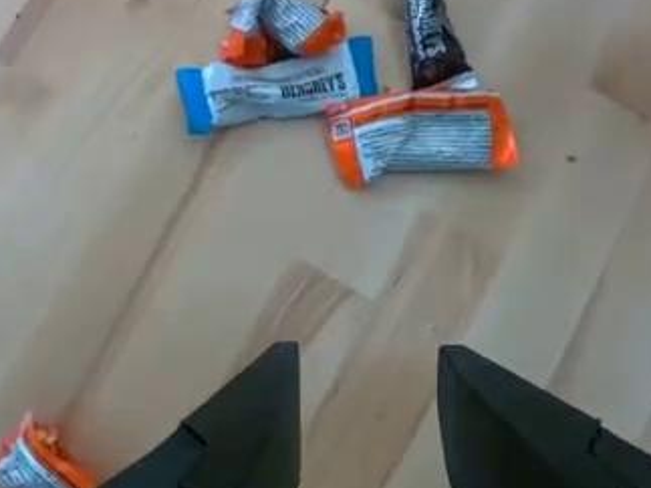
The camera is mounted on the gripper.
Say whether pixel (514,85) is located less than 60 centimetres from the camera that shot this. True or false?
True

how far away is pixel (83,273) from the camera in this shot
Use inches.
I'd say 11.7 inches.

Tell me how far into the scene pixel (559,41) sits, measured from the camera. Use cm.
That's 32.2 centimetres.

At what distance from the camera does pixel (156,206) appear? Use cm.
Roughly 30.3 centimetres from the viewpoint.

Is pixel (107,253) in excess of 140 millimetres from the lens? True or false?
True

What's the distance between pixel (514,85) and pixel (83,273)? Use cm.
Roughly 22.2 centimetres in a straight line.

